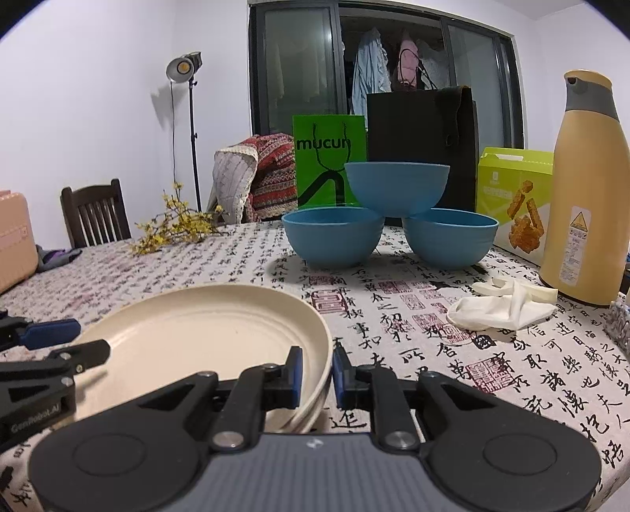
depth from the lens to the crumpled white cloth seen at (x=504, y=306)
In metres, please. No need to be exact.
0.26 metres.
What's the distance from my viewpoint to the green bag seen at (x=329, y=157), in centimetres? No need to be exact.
Close to 66 centimetres.
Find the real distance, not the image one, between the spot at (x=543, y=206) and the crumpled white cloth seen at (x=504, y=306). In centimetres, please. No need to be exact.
About 26 centimetres, straight-line.
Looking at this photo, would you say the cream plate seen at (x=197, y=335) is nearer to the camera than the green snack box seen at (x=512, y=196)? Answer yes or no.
yes
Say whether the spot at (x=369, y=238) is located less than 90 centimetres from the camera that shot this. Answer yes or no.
yes
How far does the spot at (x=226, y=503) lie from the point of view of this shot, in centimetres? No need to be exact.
4 centimetres, roughly.
